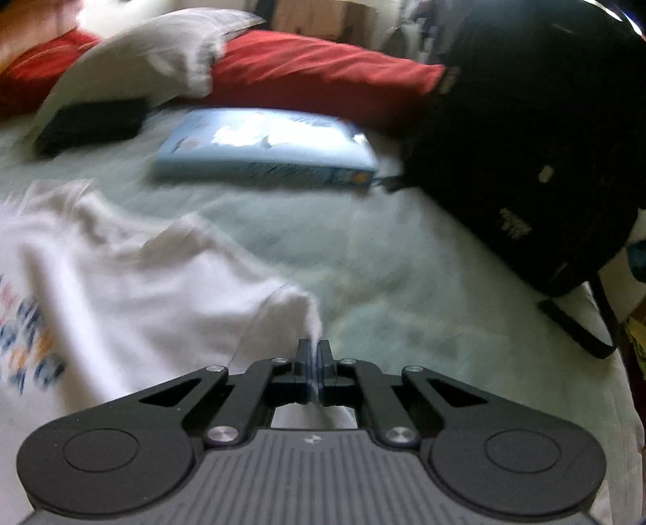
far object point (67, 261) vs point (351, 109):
Point (351, 109)
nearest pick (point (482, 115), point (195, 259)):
Point (195, 259)
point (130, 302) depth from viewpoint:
17.3 cm
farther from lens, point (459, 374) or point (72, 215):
Point (72, 215)
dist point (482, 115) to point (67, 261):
45.2 cm
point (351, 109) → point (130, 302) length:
46.0 cm
